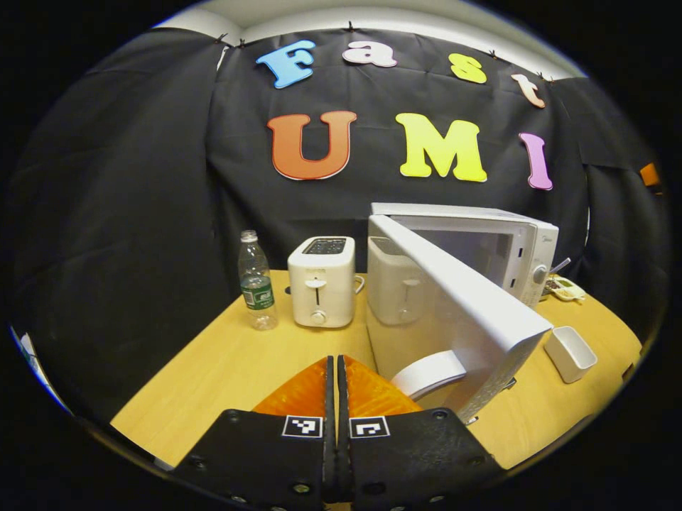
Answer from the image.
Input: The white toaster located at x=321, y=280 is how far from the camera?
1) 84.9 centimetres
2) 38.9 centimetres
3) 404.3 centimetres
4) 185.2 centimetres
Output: 2
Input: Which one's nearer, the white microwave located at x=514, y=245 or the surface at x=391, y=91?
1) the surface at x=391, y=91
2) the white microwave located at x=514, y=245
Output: 2
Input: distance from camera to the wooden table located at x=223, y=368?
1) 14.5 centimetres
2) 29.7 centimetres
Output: 2
